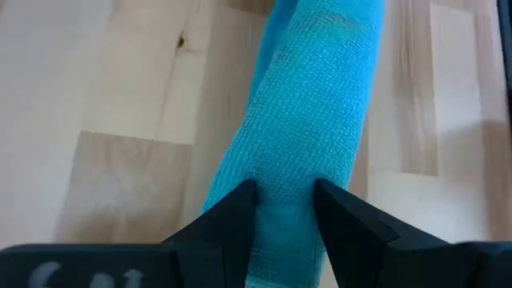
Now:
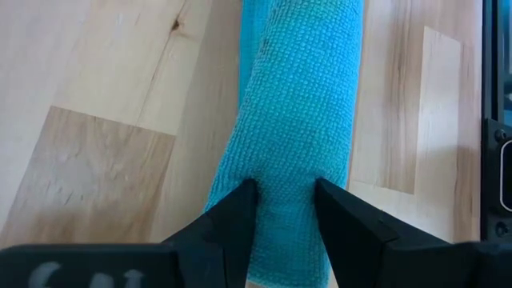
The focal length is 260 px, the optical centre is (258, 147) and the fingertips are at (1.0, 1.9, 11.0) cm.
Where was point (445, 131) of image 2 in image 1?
[466, 107]
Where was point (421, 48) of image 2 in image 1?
[428, 27]
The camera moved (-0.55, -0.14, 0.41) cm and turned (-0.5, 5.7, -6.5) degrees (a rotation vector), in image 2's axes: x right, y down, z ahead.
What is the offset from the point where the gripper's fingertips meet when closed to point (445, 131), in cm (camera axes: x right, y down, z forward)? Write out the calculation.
Same point in image 1: (466, 107)
Lens distortion: small
With the camera's turn undone = (466, 107) rotated by (0.5, -5.7, 6.5) degrees = (430, 128)
Parallax in x = 430 − 445 = -15 px
Pixels from centre = 430 − 258 = 172 px
Depth = (focal length × move right − pixels from centre × move ahead) ÷ parallax = (260 × (-0.55) − 172 × 0.41) ÷ (-15) = (-143 − 70.52) ÷ (-15) = -213.52 ÷ (-15) = 14.2 cm
Right of the camera = (x − centre x) × depth ÷ focal length = (445 − 258) × 14.2 ÷ 260 = 10.2 cm
Down from the camera = (y − centre y) × depth ÷ focal length = (131 − 147) × 14.2 ÷ 260 = -0.9 cm
Offset = (right, down, depth) − fingertips = (10.2, -0.9, 14.2) − (1.0, 1.9, 11.0) = (9.2, -2.8, 3.2) cm
Would closing now pinch that exact spot? no
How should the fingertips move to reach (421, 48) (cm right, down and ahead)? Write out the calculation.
Same point in image 1: (428, 27)
Lens distortion: small, but the point shifts too little to triangulate reliably
Estimated depth ≈ 13.9 cm
Right of the camera = (x − centre x) × depth ÷ focal length = (421 − 258) × 13.9 ÷ 260 = 8.7 cm
Down from the camera = (y − centre y) × depth ÷ focal length = (48 − 147) × 13.9 ÷ 260 = -5.3 cm
Offset = (right, down, depth) − fingertips = (8.7, -5.3, 13.9) − (1.0, 1.9, 11.0) = (7.7, -7.2, 2.9) cm
Would closing now pinch that exact spot? no
